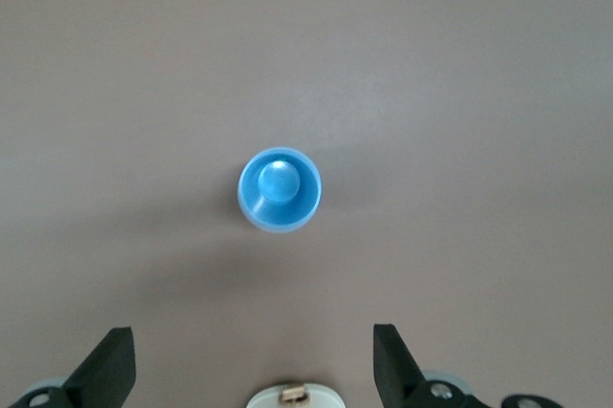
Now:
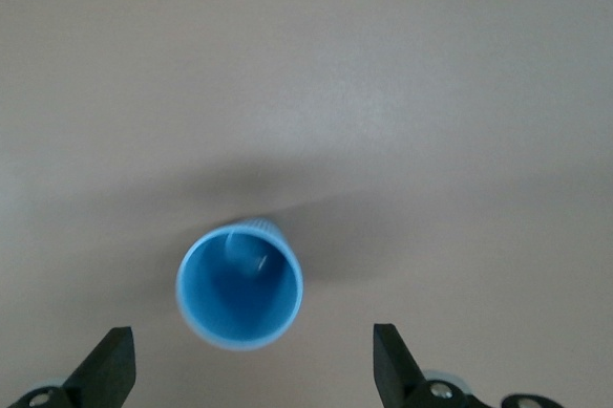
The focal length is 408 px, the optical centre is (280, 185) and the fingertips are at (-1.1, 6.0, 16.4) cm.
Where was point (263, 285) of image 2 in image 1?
[291, 202]
